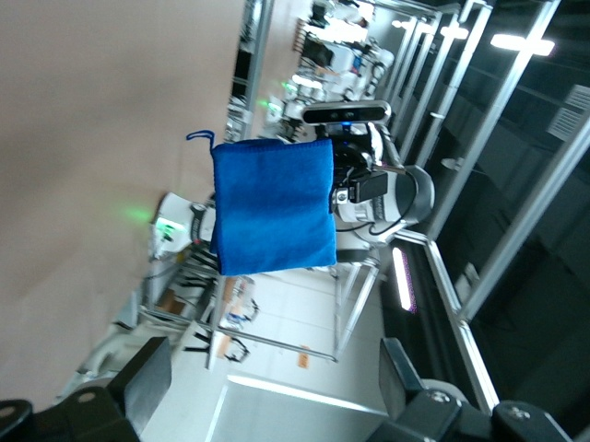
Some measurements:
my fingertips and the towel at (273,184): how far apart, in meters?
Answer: 0.172 metres.
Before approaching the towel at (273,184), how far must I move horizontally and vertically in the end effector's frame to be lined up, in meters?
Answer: Left 0.011 metres, up 0.084 metres.
